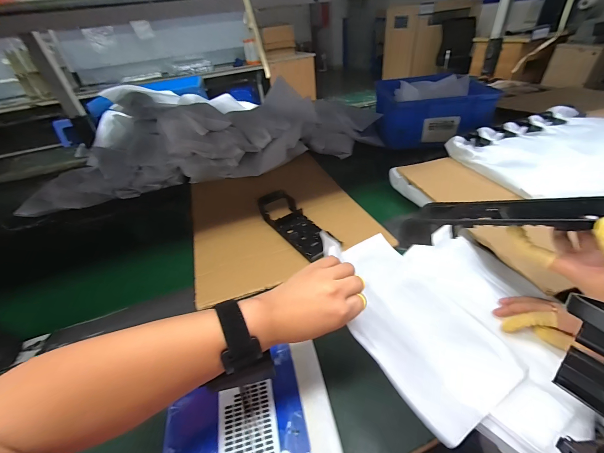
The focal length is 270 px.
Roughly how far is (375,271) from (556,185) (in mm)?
403

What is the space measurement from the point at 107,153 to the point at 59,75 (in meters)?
0.356

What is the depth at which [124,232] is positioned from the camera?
0.760 meters

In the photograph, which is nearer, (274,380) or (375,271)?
(274,380)

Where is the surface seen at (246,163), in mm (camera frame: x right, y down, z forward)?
(-161, -184, 788)

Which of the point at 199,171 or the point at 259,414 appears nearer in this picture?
the point at 259,414

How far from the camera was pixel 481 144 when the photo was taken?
2.186 ft

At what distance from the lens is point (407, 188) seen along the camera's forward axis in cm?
61.4

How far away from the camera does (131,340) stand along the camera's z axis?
0.745ft

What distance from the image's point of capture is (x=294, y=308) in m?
0.266

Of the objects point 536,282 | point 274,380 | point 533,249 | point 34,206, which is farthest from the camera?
point 34,206

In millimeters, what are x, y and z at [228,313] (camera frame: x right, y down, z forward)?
(-69, 81, 254)

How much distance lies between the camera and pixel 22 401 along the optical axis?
0.596 ft

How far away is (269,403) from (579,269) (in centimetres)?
36.0

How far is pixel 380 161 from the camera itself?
975 millimetres

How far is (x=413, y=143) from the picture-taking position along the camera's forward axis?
857 millimetres

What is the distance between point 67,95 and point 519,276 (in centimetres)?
129.1

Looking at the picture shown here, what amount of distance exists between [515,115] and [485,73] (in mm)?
988

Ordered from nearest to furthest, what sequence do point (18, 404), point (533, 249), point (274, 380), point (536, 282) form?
point (18, 404)
point (533, 249)
point (274, 380)
point (536, 282)

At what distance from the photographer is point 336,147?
873 mm

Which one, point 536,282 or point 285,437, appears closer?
point 285,437

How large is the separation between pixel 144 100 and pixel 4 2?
752 millimetres

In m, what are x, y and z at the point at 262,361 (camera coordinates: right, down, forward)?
(-0.042, 0.142, 0.284)
